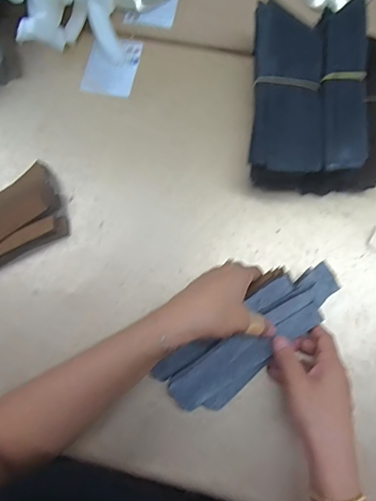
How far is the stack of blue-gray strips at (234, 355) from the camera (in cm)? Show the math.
Edge pixels: (171, 397), (334, 275)
Physical size: about 22.0 cm
Size in the image = sqrt((334 - 171)^2 + (397 - 275)^2) = 204 px
Focal length: about 400 px
Depth = focal length * physical size / size in the image = 400 * 22.0 / 204 = 43.1 cm
